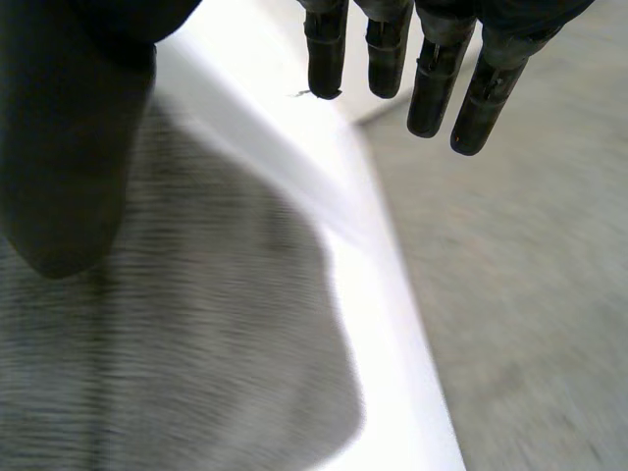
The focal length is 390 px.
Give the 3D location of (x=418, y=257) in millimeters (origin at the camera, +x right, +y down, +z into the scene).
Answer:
(199, 47, 714)

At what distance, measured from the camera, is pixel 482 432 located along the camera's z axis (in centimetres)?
56.5

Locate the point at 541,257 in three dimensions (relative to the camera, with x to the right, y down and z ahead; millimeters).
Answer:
(361, 40, 601)

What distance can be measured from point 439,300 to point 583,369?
0.220 metres

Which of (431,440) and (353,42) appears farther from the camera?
(353,42)

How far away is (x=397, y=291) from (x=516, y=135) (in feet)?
1.168

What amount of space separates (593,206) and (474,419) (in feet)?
1.217

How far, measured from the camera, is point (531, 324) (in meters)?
0.578

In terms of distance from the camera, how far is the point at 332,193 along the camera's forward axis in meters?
0.575

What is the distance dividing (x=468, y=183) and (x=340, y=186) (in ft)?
0.854

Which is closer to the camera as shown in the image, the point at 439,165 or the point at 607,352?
the point at 607,352

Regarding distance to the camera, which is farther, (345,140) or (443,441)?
(345,140)

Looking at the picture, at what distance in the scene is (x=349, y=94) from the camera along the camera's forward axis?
0.815 m

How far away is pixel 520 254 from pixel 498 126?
0.252m

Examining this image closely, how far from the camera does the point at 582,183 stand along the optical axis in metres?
0.605

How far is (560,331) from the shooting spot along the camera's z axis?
1.821ft

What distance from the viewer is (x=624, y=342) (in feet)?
1.679

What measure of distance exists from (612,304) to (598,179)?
19.6 centimetres

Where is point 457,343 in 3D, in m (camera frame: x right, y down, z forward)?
(0.239, 0.181, 0.626)

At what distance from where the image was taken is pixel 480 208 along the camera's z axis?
682 mm

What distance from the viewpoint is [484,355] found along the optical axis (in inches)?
23.59
